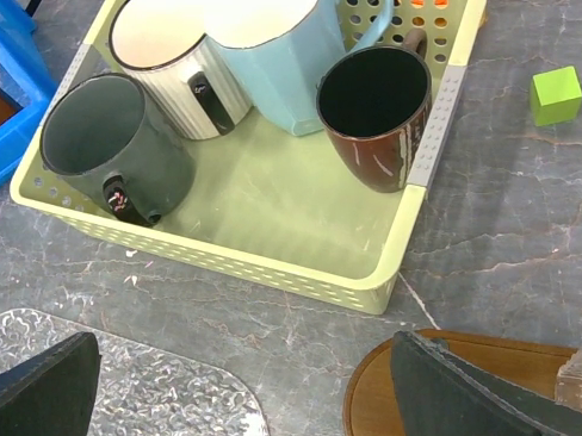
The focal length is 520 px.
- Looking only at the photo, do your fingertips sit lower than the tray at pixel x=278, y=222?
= Yep
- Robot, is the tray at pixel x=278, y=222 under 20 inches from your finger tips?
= Yep
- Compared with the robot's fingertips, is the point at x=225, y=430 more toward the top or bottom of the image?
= Bottom
